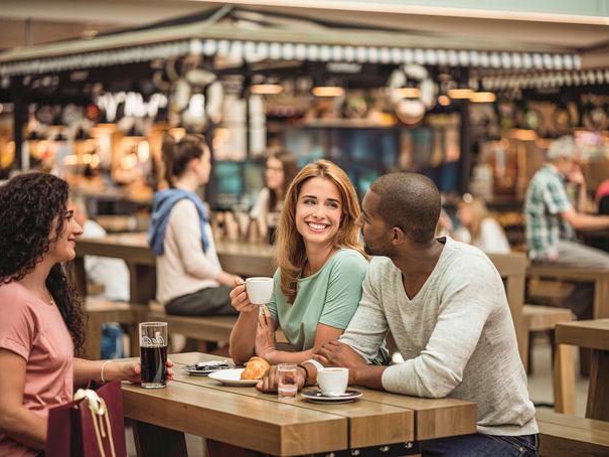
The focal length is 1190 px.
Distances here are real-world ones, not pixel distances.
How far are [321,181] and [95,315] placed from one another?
3.23 meters

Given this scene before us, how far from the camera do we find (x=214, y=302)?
21.9 feet

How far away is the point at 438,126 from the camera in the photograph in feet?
64.1

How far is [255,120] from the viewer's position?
62.8 feet

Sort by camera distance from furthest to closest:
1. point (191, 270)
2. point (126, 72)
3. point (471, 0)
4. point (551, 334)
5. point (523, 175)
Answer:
point (523, 175) > point (126, 72) > point (551, 334) > point (191, 270) > point (471, 0)

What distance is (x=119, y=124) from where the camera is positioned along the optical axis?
16.8 m

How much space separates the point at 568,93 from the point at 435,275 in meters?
12.5

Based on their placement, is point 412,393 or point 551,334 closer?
point 412,393

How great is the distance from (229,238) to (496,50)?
3837 millimetres

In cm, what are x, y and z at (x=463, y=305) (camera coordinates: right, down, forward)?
(44, 21, 330)

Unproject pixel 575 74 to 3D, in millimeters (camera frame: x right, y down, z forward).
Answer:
(3395, -1925, 14843)

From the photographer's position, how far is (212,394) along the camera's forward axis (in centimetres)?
339

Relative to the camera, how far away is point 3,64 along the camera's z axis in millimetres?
13815

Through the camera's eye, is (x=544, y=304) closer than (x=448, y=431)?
No

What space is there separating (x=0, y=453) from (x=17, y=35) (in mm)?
17095

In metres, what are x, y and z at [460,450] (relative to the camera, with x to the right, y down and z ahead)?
(0.44, 0.63, 3.36)

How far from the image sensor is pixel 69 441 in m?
2.98

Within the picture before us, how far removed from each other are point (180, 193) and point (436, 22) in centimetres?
1299

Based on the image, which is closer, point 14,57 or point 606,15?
point 606,15

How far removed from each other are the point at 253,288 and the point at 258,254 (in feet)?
10.7

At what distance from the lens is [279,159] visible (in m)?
8.79

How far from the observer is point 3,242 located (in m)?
3.30

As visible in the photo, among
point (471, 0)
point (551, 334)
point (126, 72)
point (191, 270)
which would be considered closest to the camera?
point (471, 0)
